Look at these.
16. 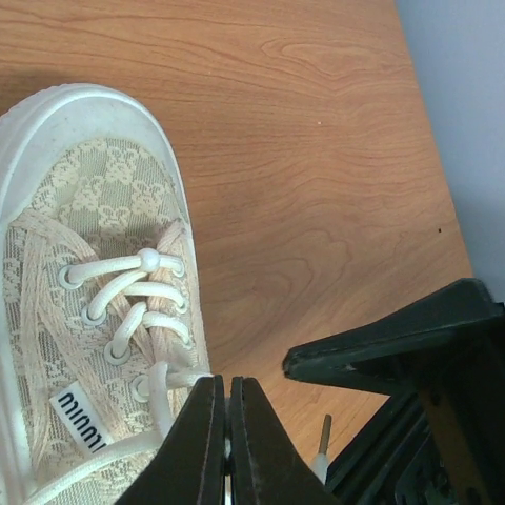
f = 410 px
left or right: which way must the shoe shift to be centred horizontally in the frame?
right

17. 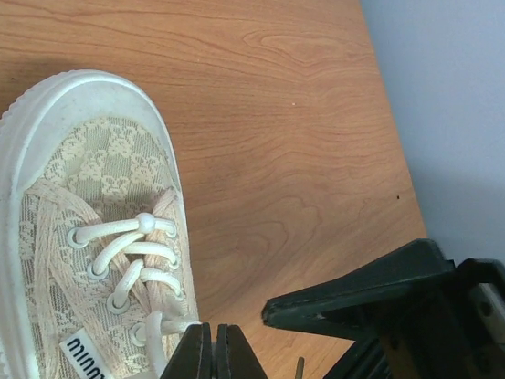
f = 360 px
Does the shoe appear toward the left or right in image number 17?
left

